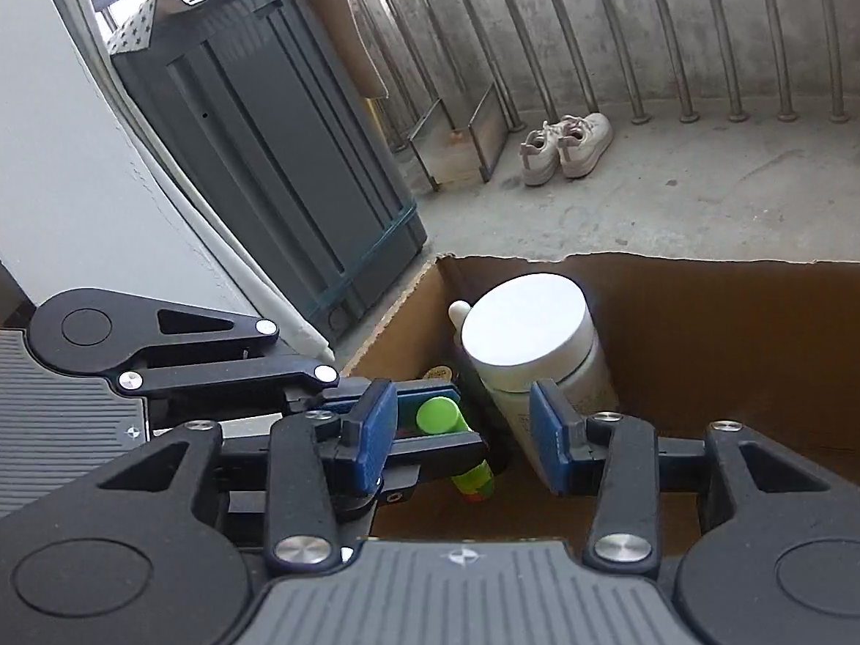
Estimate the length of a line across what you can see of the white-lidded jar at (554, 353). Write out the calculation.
Actual size: about 4.5 cm
Opposite edges: (490, 391), (595, 331)
Size in the image = sqrt((595 - 490)^2 + (391 - 331)^2) = 121 px
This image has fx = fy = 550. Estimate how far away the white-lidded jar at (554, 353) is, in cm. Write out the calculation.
Distance = focal length * actual size / size in the image = 550 * 4.5 / 121 = 20.5 cm
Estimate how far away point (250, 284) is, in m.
0.923
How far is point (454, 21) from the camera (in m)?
1.536
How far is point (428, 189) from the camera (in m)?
1.557
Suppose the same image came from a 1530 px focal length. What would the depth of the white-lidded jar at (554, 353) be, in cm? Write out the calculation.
Distance = focal length * actual size / size in the image = 1530 * 4.5 / 121 = 56.9 cm
